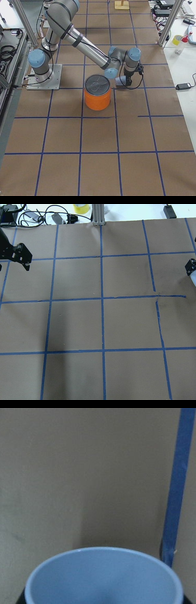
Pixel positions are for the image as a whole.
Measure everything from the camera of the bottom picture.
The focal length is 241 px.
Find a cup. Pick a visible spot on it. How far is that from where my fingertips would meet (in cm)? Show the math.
Where the fingertips would meet: pixel (98, 593), depth: about 16.0 cm
Cup: pixel (104, 596), depth: about 15.8 cm
Ahead = object depth - fingertip depth = 15.8 - 16.0 = -0.2 cm
Right of the fingertips: about 0.4 cm
Down from the fingertips: about 0.2 cm
Straight-line distance = sqrt(ahead^2 + right^2 + down^2) = sqrt((-0.2)^2 + 0.4^2 + 0.2^2) = 0.5 cm
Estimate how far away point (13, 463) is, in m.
0.17
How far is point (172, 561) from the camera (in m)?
0.17
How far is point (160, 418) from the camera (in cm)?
15.8
